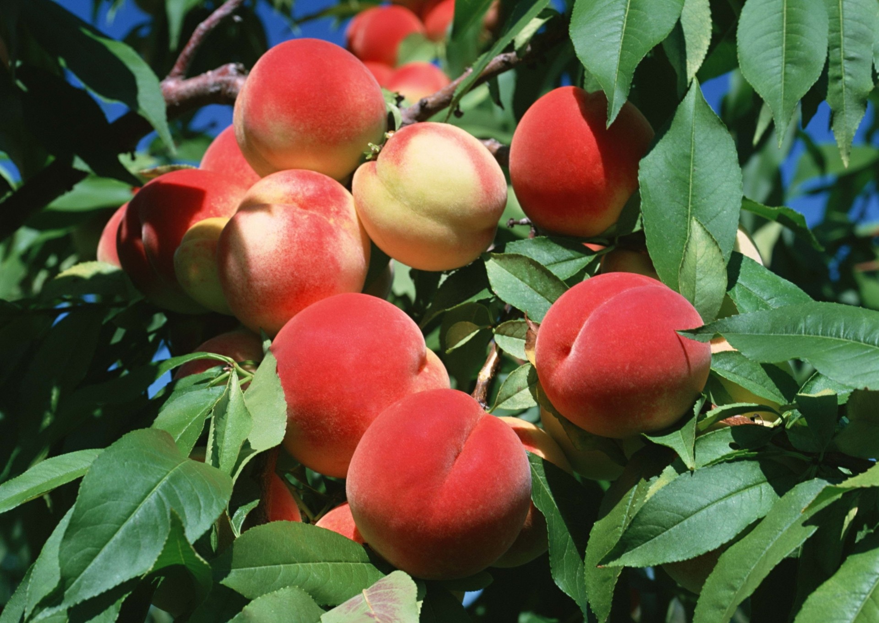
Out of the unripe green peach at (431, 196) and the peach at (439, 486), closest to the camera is the peach.
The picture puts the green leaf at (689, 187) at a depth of 509 mm.
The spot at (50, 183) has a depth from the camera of 675 mm.
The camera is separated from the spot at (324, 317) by 499 mm.
